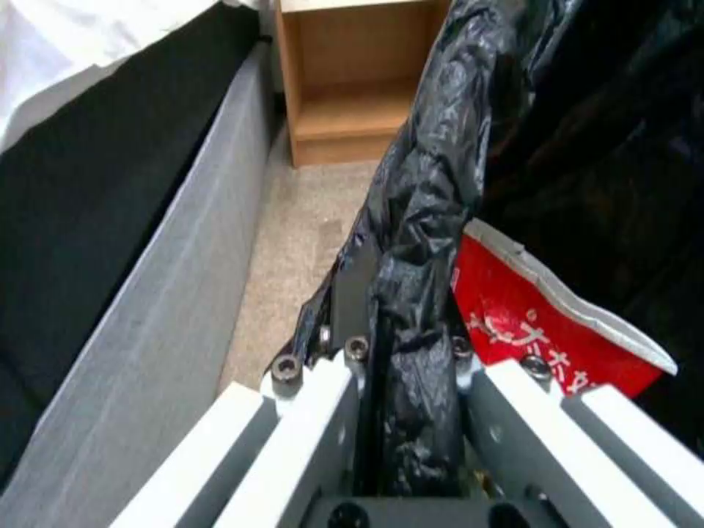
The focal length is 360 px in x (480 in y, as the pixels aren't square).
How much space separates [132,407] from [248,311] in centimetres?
28.7

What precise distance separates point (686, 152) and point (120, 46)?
1.232 ft

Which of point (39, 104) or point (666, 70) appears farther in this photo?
point (39, 104)

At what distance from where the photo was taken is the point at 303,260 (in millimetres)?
674

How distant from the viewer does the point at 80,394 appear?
0.283m

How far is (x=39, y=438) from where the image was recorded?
0.846ft

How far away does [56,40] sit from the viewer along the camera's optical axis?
209mm

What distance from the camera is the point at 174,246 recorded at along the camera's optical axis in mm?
412

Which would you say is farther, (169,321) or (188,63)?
(188,63)

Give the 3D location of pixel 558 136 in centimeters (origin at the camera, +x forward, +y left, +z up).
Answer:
(20.5, -12.1, 5.5)

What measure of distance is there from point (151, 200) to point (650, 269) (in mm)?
469

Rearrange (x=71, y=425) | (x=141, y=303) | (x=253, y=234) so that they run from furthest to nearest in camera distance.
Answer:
(x=253, y=234)
(x=141, y=303)
(x=71, y=425)

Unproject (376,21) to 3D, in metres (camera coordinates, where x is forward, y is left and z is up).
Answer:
(1.030, -0.079, 0.522)

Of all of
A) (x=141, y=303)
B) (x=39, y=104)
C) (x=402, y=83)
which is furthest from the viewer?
(x=402, y=83)

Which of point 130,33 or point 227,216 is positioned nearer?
point 130,33

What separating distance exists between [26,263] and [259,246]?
1.502 feet

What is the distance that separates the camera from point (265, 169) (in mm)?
914

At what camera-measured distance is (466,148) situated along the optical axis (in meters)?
0.108

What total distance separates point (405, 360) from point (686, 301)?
8.23 inches

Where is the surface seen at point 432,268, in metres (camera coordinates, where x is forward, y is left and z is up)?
(0.101, -0.023, -0.001)

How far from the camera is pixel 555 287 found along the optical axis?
228 millimetres

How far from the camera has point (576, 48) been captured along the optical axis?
0.160 m

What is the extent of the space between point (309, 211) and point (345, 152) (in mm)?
193
